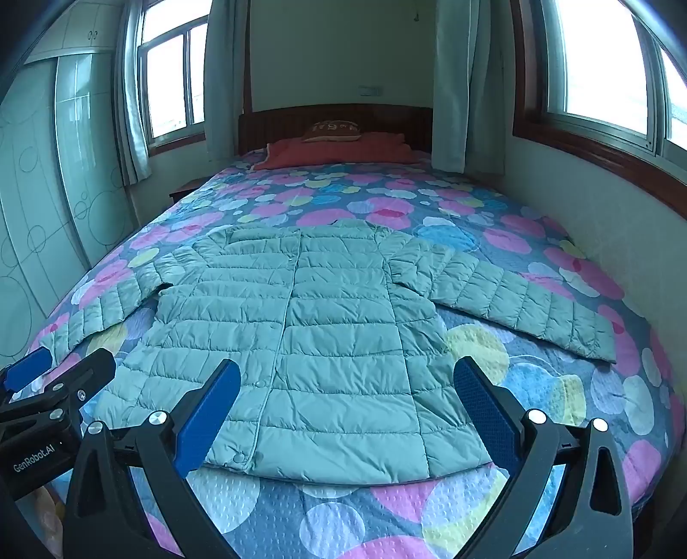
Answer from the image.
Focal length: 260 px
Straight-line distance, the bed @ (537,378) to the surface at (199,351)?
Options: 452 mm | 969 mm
452 mm
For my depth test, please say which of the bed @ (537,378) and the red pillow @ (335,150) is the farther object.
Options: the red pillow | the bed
the red pillow
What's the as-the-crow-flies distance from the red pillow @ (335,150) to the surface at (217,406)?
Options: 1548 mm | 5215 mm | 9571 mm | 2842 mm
1548 mm
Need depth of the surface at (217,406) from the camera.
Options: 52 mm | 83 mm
83 mm
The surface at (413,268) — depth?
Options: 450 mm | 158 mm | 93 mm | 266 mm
450 mm
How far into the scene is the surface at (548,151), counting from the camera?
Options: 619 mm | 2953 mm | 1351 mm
619 mm
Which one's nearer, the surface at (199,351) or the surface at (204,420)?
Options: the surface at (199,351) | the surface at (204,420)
the surface at (204,420)
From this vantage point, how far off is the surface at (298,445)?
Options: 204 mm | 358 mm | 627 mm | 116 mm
204 mm
